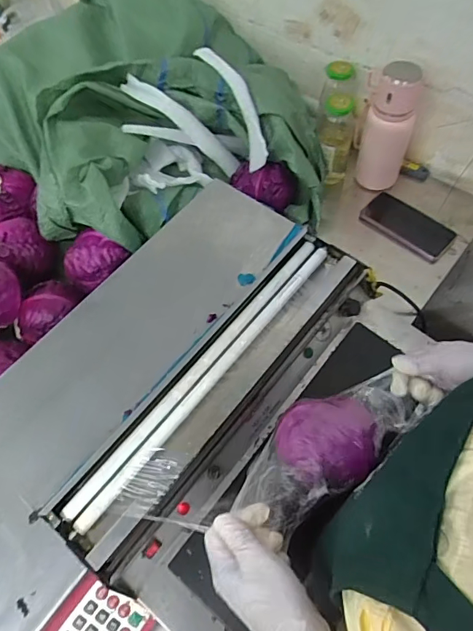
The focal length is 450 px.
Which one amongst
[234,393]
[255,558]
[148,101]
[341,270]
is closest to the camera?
[255,558]

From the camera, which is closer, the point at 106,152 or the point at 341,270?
the point at 341,270

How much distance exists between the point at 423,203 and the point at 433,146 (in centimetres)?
9.8

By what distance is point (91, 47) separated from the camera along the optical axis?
832mm

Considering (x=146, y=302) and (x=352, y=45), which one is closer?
(x=146, y=302)

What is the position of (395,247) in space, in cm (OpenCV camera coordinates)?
(27.4, -11.6, 76.7)

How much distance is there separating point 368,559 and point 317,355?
32.4 centimetres

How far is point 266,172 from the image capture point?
0.73 meters

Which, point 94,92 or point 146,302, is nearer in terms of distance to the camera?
point 146,302

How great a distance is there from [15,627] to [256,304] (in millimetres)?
440

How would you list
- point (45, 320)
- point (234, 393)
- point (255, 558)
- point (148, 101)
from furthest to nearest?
point (148, 101)
point (45, 320)
point (234, 393)
point (255, 558)

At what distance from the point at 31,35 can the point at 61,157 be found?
36.4cm

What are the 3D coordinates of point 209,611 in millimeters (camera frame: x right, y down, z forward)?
(-29, 312, 473)

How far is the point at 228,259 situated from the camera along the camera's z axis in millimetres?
613

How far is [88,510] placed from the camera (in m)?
0.47

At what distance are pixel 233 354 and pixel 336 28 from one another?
0.56 m

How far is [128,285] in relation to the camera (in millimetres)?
591

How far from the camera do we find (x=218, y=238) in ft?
2.04

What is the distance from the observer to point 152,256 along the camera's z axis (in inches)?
23.90

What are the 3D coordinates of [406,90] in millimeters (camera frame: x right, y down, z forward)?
(251, -332, 661)

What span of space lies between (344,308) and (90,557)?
415mm

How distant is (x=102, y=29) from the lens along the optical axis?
83.6 cm

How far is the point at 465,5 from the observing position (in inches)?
24.12
